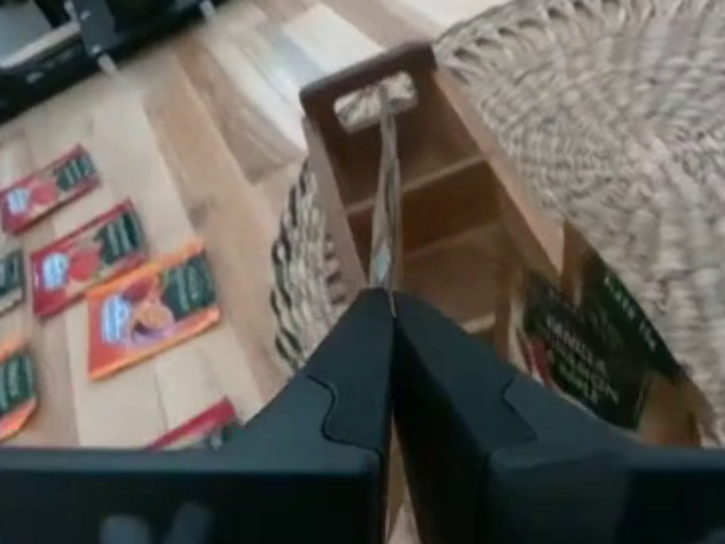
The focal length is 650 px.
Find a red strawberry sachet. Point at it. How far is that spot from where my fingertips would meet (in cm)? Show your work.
Where the fingertips would meet: at (388, 312), depth ≈ 10.9 cm
Red strawberry sachet: at (67, 177), depth ≈ 48.4 cm
Forward = object depth - fingertip depth = 48.4 - 10.9 = 37.5 cm
Right of the fingertips ≈ -20.3 cm
Down from the fingertips ≈ -3.6 cm
Straight-line distance = sqrt(forward^2 + right^2 + down^2) = sqrt(37.5^2 + (-20.3)^2 + (-3.6)^2) = 42.8 cm
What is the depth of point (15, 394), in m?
0.34
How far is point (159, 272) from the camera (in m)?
0.37
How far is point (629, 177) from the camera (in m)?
0.30
